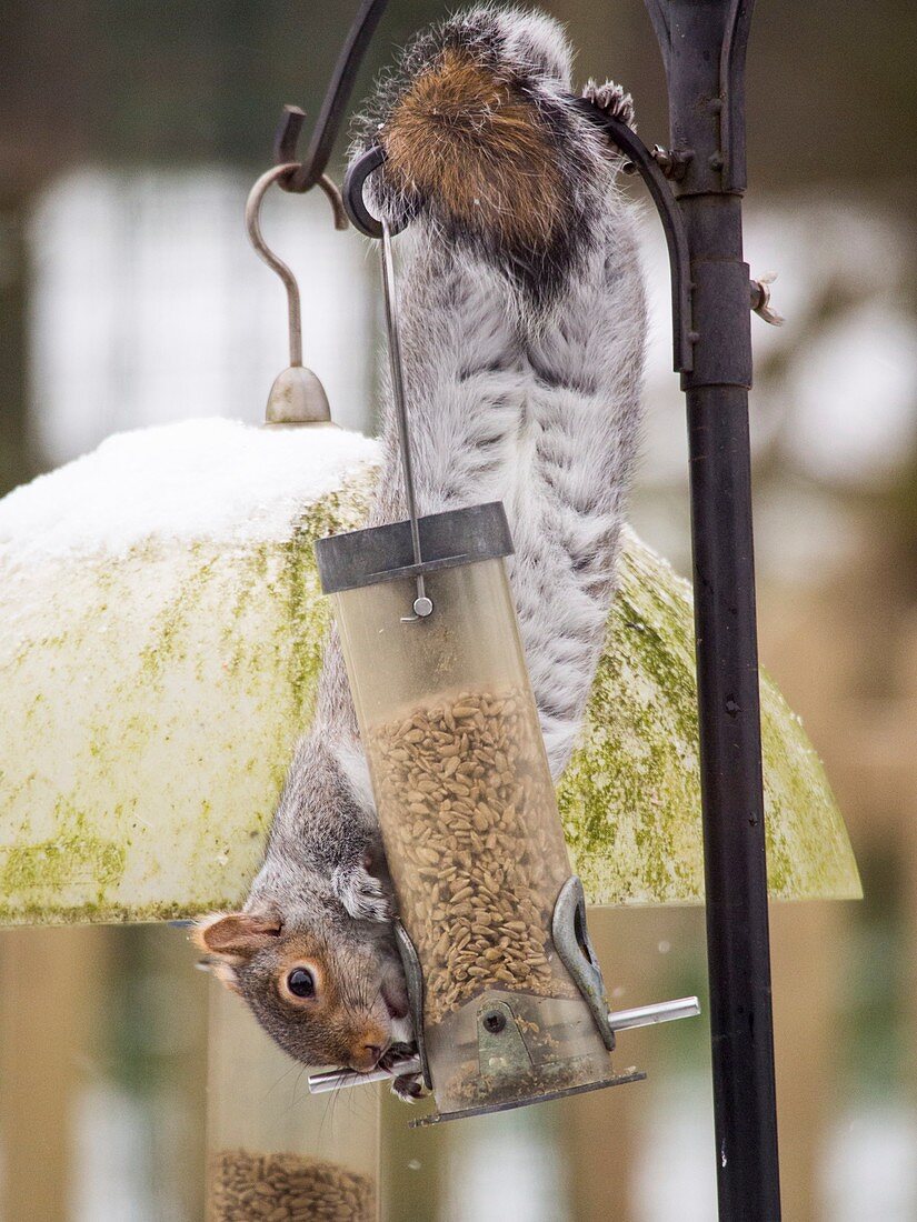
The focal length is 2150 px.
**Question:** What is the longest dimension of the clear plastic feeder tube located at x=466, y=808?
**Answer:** 216 millimeters

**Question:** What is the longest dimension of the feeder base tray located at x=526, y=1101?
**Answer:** 83 millimeters

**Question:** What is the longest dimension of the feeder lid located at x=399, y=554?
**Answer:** 69 millimeters

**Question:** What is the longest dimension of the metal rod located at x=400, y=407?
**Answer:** 139 millimeters

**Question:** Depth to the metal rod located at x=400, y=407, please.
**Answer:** 754 millimeters

